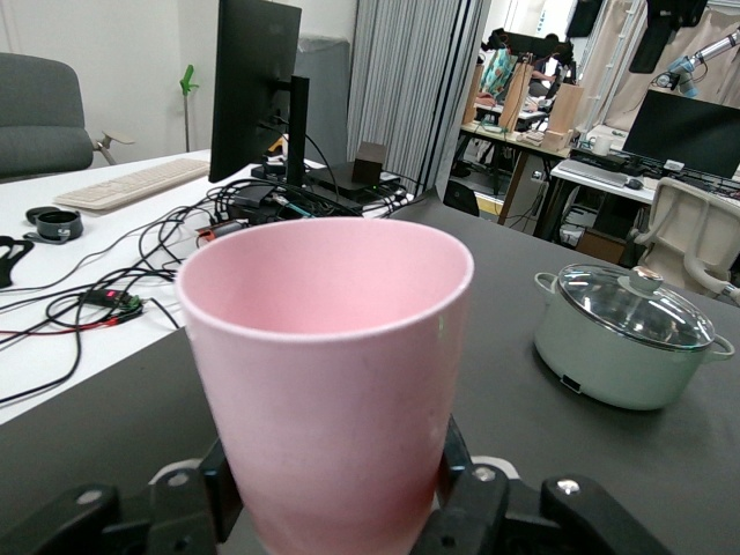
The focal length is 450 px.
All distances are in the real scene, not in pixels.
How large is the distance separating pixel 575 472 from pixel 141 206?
1018mm

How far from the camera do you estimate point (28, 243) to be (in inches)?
32.38

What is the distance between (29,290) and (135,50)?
195.3cm

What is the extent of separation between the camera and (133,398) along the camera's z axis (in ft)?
1.837

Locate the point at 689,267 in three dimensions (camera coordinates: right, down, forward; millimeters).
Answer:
(1203, -56, 1691)

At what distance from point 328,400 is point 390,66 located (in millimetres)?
2574

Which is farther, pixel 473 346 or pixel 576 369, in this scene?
pixel 473 346

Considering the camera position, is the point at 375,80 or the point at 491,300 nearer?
the point at 491,300

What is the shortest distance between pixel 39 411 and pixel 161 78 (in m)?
2.286

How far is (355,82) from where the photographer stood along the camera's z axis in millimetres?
2520

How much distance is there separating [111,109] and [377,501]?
101.77 inches

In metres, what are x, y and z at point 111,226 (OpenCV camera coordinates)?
(-0.552, -0.119, 0.937)

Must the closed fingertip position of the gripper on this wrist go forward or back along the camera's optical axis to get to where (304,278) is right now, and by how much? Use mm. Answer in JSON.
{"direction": "back", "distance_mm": 29}

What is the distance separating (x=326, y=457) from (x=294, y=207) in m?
0.991

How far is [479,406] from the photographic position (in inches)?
25.63

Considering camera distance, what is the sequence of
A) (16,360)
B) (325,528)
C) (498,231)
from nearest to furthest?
(325,528), (16,360), (498,231)

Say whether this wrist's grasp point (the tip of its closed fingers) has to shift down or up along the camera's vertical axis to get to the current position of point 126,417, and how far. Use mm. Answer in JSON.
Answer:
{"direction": "down", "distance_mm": 100}

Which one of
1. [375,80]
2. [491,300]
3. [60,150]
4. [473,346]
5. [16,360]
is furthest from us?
[375,80]

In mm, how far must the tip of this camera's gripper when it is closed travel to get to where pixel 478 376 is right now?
579

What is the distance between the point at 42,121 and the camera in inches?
68.35

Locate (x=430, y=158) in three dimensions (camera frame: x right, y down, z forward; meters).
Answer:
(0.173, -0.376, 1.363)

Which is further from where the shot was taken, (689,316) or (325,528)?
(689,316)

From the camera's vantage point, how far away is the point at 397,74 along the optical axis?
236.3 centimetres

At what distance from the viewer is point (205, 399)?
576 millimetres

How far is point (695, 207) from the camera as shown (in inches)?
65.67

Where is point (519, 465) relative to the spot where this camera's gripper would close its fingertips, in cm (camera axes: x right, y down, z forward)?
(19.7, 17.2, 40.7)

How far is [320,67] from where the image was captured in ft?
7.686
